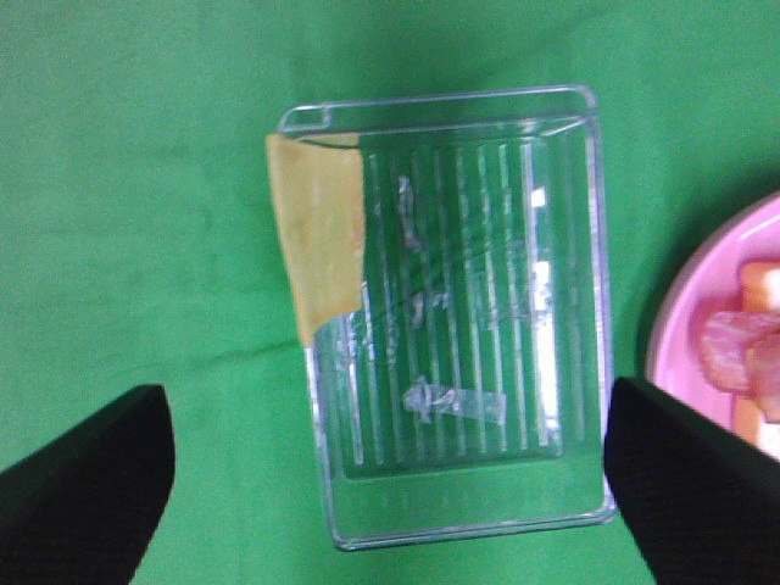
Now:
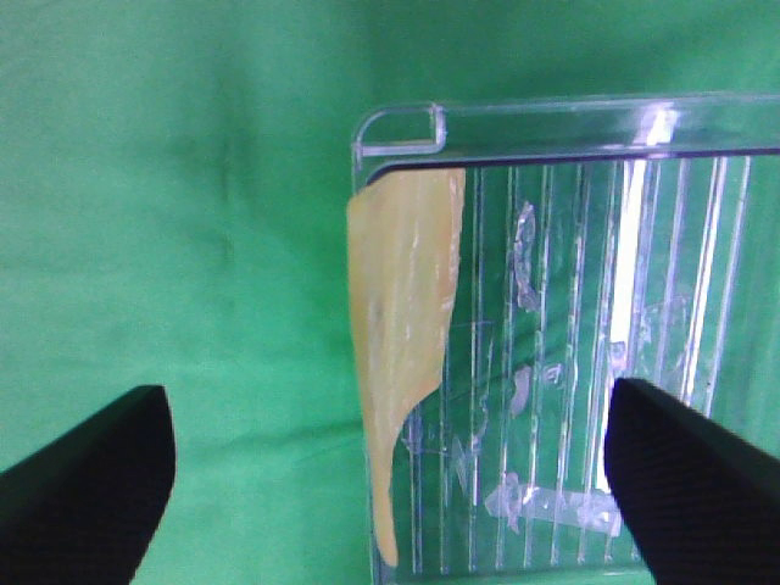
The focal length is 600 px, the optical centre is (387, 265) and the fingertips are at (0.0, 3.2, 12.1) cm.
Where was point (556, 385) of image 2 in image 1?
[442, 307]
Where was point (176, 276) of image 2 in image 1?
[176, 236]
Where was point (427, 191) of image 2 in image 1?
[332, 163]
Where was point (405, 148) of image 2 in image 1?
[308, 126]
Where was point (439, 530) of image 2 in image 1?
[372, 426]
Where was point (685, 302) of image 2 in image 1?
[522, 244]
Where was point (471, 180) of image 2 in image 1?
[365, 164]
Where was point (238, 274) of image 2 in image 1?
[218, 234]
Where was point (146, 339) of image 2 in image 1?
[157, 281]
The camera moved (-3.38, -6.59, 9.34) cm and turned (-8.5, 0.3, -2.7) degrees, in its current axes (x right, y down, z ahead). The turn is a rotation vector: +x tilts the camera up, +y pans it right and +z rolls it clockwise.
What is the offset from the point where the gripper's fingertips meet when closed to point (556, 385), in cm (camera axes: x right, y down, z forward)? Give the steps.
Match in image 1: (442, 307)
Lens distortion: small
Without the rotation = (442, 307) rotated by (8.5, -0.3, 2.7) degrees = (439, 220)
Parallax in y = 220 − 385 = -165 px
Pixels from centre = 220 − 265 = -45 px
Depth = (focal length × move down − pixels from centre × move ahead) / parallax = (600 × (-6.59) − (-45) × 9.34) / (-165) = (-3954 − (-420.3)) / (-165) = -3533.7 / (-165) = 21.4 cm
Right of the camera = (x − centre x) × depth / focal length = (556 − 387) × 21.4 / 600 = 6.0 cm
Down from the camera = (y − centre y) × depth / focal length = (385 − 265) × 21.4 / 600 = 4.3 cm
From the fingertips = (right, down, depth) − fingertips = (6.0, 4.3, 21.4) − (0.0, 3.2, 12.1) = (6.0, 1.1, 9.3) cm
Between the fingers? no
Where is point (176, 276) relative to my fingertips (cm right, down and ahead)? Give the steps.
Match in image 1: (176, 236)
Lens distortion: small
Without the rotation = (176, 236) rotated by (8.5, -0.3, 2.7) degrees = (172, 135)
Parallax in y = 135 − 276 = -141 px
Pixels from centre = 135 − 265 = -130 px
Depth = (focal length × move down − pixels from centre × move ahead) / parallax = (600 × (-6.59) − (-130) × 9.34) / (-141) = (-3954 − (-1214.2)) / (-141) = -2739.8 / (-141) = 19.4 cm
Right of the camera = (x − centre x) × depth / focal length = (176 − 387) × 19.4 / 600 = -6.8 cm
Down from the camera = (y − centre y) × depth / focal length = (276 − 265) × 19.4 / 600 = 0.4 cm
From the fingertips = (right, down, depth) − fingertips = (-6.8, 0.4, 19.4) − (0.0, 3.2, 12.1) = (-6.8, -2.8, 7.3) cm
Between the fingers? no
